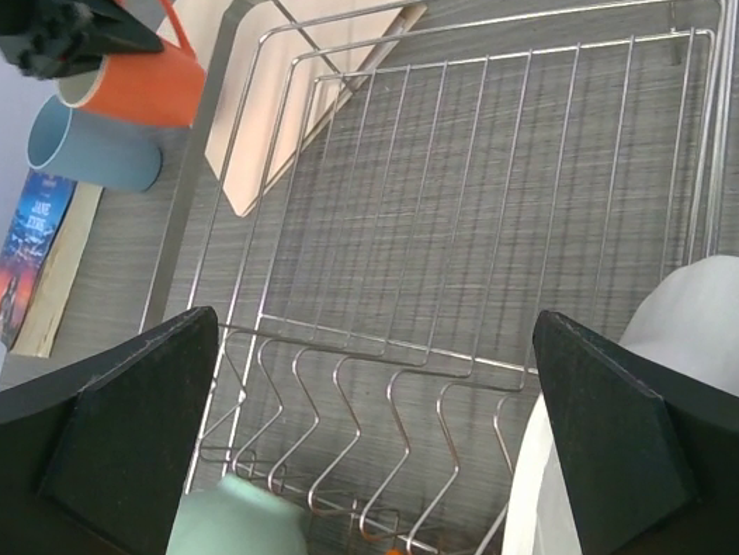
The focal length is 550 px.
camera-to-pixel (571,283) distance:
316 mm.
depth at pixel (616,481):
98 mm.
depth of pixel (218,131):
529 mm.
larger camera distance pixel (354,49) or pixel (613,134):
Pixel (354,49).
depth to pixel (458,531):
324 mm.
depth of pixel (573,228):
322 mm.
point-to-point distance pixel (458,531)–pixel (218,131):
406 mm.
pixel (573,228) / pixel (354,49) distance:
240 mm.
